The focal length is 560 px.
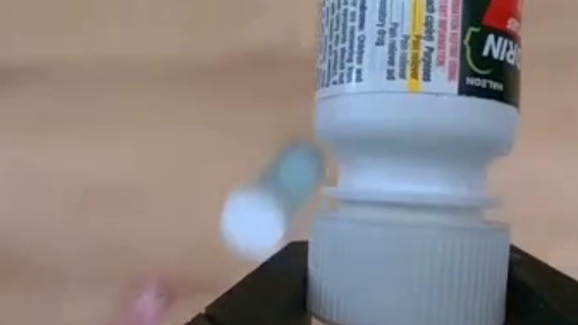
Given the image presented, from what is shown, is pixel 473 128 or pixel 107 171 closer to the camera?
pixel 473 128

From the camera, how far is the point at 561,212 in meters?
0.239

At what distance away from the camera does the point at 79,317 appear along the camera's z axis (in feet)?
1.206

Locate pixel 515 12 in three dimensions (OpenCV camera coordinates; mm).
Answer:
(36, -24, 85)

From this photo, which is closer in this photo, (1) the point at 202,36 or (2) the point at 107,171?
(1) the point at 202,36

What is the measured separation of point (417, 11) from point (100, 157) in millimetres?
259

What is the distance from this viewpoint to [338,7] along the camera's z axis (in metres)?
0.089

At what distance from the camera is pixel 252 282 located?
0.086m

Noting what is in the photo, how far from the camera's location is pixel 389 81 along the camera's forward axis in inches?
3.21

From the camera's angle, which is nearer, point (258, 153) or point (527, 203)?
point (527, 203)

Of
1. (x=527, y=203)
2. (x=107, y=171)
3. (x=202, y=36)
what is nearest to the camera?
(x=527, y=203)

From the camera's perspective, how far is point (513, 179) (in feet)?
0.788

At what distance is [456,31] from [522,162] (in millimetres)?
175

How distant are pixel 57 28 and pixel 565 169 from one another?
248 mm

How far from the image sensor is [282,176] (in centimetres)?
25.0

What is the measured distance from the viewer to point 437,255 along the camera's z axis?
0.081 m

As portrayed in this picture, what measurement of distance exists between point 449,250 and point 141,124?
0.235 metres

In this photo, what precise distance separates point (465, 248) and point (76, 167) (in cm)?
27.6

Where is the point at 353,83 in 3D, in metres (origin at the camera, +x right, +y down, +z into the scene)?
(0.010, -0.012, 0.085)

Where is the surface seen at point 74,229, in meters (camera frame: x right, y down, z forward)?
(-0.123, 0.039, 0.337)

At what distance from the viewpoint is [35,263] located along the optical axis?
36.0cm

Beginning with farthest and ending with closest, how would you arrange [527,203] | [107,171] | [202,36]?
[107,171]
[202,36]
[527,203]

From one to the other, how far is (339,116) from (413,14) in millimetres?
19
